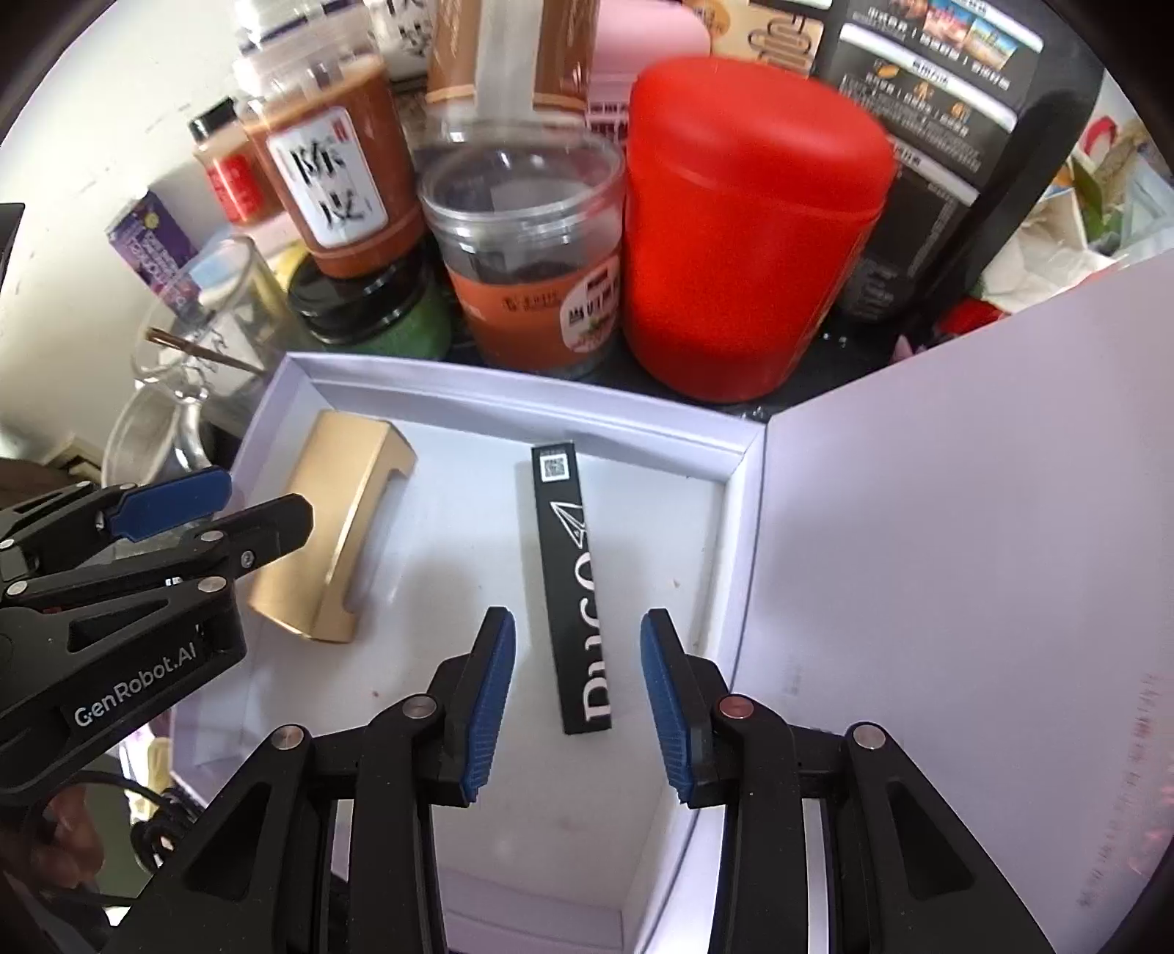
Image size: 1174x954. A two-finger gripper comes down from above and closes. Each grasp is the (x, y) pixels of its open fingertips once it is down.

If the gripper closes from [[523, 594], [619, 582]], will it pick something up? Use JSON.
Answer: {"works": true}

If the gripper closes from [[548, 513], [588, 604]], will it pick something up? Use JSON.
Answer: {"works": false, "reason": "too_narrow"}

